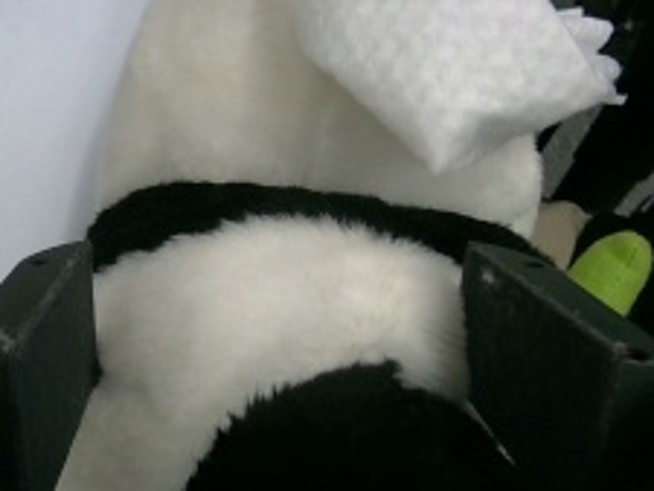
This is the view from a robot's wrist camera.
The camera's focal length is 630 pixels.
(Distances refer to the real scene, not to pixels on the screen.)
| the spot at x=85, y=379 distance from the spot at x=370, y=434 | 47 mm. |
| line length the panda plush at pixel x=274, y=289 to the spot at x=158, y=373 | 27 mm. |
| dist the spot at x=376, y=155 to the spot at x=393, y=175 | 6 mm. |
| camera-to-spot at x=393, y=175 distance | 142 mm. |
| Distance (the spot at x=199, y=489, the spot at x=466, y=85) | 82 mm. |
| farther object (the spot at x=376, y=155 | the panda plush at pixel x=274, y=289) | The spot at x=376, y=155. |
